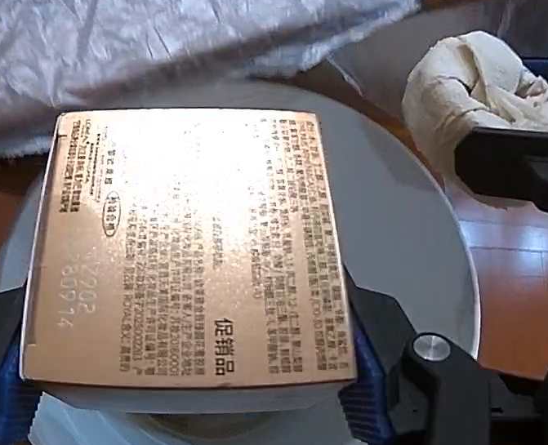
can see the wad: Yes
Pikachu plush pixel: Not visible
